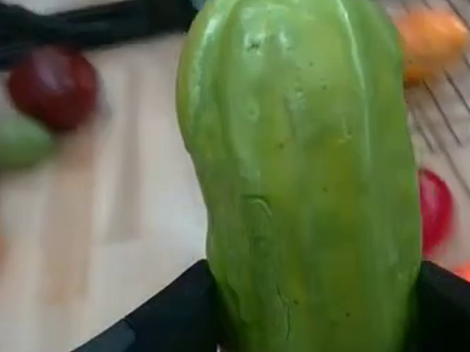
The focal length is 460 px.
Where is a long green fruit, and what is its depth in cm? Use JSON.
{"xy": [305, 167], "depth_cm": 7.8}
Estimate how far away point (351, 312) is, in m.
0.086
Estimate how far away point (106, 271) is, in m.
0.361
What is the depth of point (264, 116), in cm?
7.8
